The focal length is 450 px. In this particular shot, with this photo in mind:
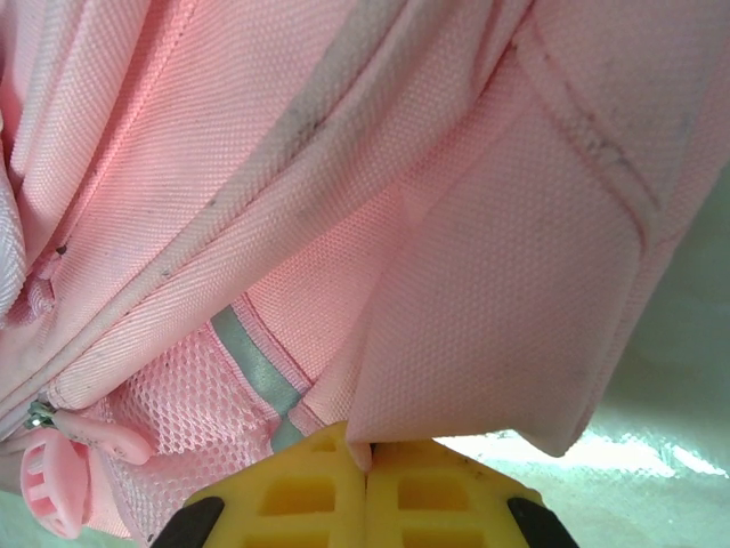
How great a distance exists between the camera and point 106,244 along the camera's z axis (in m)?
0.098

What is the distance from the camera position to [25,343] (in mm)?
112

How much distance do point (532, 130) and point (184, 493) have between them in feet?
0.354

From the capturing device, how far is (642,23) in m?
0.061

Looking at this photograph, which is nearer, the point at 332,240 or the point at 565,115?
the point at 565,115

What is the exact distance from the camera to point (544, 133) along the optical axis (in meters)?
0.066

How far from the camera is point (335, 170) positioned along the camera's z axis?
74 mm

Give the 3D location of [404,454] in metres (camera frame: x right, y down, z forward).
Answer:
(0.007, 0.030, 0.076)

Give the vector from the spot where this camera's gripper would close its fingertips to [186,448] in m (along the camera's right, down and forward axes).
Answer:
(-0.044, 0.006, 0.016)

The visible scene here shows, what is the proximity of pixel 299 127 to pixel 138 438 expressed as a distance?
8.6 centimetres

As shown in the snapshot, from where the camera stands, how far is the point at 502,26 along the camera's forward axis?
0.066m

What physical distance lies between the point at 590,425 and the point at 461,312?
5.5cm

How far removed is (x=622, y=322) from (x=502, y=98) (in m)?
0.042

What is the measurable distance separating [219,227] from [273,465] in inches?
1.69

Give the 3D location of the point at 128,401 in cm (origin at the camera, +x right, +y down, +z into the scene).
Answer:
(-5.9, 3.0, 11.1)

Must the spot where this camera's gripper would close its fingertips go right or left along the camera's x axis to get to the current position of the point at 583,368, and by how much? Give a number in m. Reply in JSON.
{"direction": "right", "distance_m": 0.036}

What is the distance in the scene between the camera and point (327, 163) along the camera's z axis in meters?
0.074

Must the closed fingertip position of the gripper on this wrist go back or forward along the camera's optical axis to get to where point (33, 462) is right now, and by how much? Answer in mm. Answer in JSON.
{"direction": "forward", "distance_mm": 22}

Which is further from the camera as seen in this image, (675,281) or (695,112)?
(675,281)

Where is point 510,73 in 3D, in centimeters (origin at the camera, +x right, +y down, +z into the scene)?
(2.2, -3.1, 6.8)

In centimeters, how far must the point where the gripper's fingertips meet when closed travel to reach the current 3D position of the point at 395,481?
2.5

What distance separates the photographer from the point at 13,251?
10.2cm

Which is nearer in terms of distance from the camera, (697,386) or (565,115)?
(565,115)

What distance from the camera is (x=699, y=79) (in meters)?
0.062
